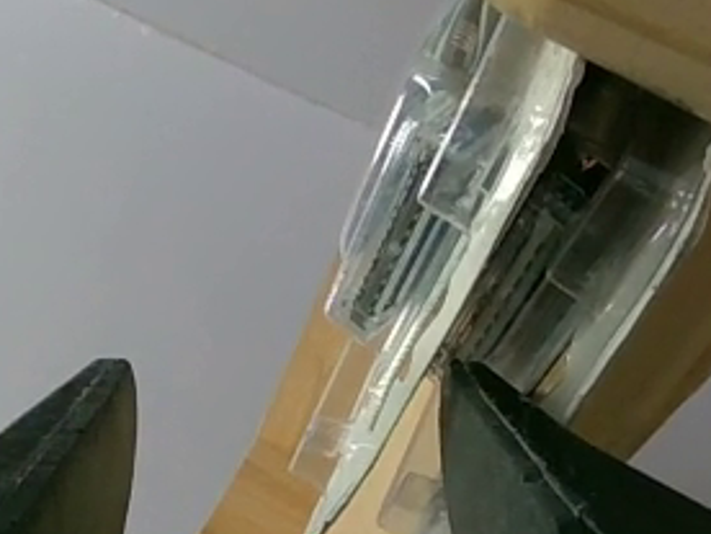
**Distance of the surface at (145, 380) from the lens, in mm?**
635

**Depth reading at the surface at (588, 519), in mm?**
86

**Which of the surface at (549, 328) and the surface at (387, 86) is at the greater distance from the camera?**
surface at (387, 86)

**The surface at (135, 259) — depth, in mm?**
653

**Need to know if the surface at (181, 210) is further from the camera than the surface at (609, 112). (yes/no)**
Yes

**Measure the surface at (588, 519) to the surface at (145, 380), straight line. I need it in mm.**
572

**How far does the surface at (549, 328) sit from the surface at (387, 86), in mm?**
509

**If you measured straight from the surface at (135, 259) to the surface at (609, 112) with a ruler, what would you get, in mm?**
558

